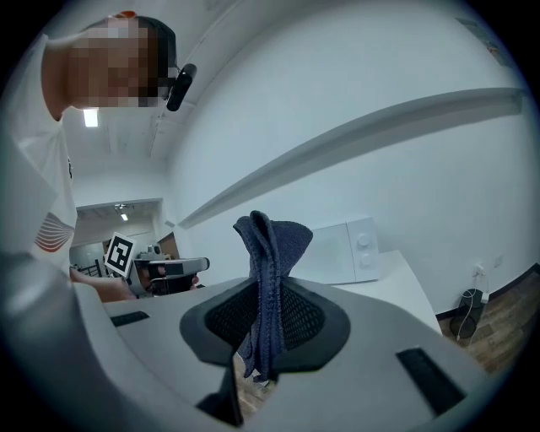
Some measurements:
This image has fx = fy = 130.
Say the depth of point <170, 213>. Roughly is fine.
231 centimeters
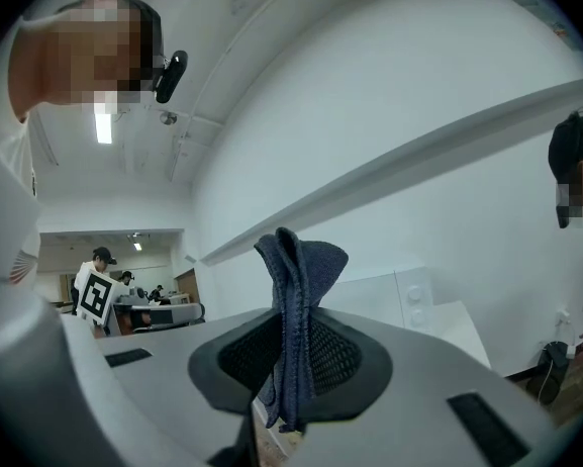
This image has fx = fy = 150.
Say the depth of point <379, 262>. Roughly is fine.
77 centimeters
